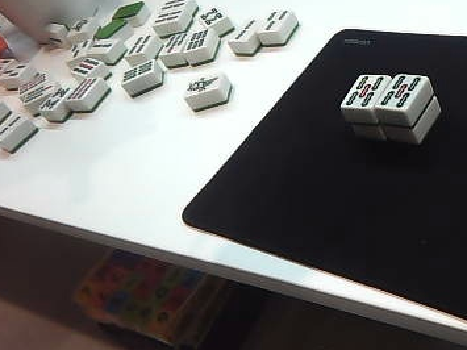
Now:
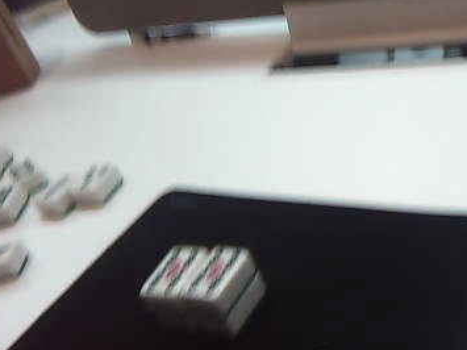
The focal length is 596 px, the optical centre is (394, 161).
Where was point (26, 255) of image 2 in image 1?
[231, 84]
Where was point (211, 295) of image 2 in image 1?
[401, 107]
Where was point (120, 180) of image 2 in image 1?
[297, 22]
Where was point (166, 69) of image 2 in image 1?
out of view
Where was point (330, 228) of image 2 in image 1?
out of view
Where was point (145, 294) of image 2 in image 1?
[345, 106]
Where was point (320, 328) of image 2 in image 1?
out of view
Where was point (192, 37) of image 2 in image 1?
out of view
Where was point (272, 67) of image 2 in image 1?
out of view
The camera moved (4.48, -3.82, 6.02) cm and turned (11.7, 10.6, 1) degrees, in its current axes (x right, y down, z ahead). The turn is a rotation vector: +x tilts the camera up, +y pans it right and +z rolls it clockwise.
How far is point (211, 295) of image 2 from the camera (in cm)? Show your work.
Match in image 1: (401, 107)
Lens distortion: small
Without the rotation = (401, 107) rotated by (-11.7, -10.6, -1) degrees = (289, 230)
Disparity in x = 289 − 211 = 78 px
Pixels from centre = 289 − 394 = -105 px
Depth = (focal length × move right − pixels from centre × move ahead) ÷ disparity = (596 × 4.48 − (-105) × 6.02) ÷ 78 = (2670.08 − (-632.1)) ÷ 78 = 3302.18 ÷ 78 = 42.3 cm
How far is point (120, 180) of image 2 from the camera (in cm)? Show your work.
Match in image 1: (297, 22)
Lens distortion: small
Without the rotation = (297, 22) rotated by (-11.7, -10.6, -1) degrees = (181, 146)
Disparity in x = 181 − 120 = 61 px
Pixels from centre = 181 − 394 = -213 px
Depth = (focal length × move right − pixels from centre × move ahead) ÷ disparity = (596 × 4.48 − (-213) × 6.02) ÷ 61 = (2670.08 − (-1282.26)) ÷ 61 = 3952.34 ÷ 61 = 64.8 cm
